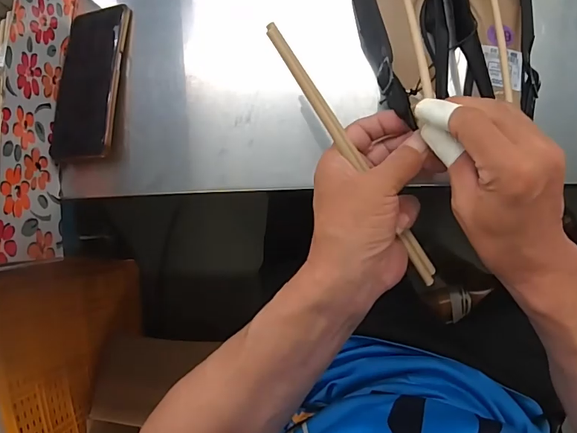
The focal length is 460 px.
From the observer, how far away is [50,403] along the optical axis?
0.809 m

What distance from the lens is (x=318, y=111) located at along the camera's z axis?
327mm

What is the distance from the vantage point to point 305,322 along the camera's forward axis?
12.21 inches

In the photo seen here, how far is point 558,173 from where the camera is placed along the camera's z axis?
24.5 centimetres

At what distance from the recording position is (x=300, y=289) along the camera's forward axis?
31.3cm

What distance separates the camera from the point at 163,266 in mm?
1276

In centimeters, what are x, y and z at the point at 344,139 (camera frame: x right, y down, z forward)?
(4.1, -5.7, 33.3)

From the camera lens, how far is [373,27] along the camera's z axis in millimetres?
360

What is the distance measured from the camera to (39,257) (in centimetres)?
40.6

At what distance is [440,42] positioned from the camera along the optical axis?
351 millimetres
